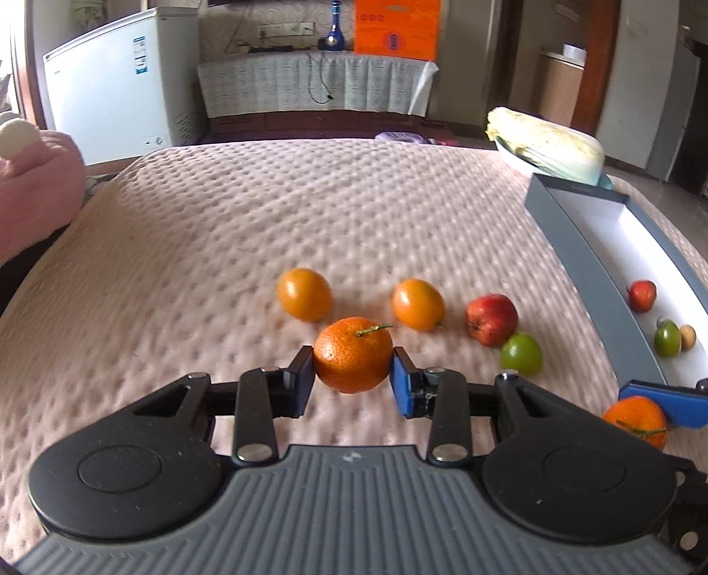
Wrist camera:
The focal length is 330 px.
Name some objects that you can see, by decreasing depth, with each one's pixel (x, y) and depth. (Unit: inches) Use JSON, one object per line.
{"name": "blue bottle", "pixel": [334, 40], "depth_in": 59.1}
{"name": "white tablecloth", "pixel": [304, 80], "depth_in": 56.6}
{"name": "orange cardboard box", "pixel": [409, 28], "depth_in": 49.3}
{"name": "white chest freezer", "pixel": [127, 87], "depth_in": 45.5}
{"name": "small orange fruit", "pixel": [305, 295], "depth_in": 7.9}
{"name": "small orange fruit", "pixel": [417, 304], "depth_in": 7.9}
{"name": "red fruit", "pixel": [492, 319], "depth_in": 7.4}
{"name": "green fruit", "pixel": [521, 353], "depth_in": 6.9}
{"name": "small orange fruit", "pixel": [352, 354], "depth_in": 5.3}

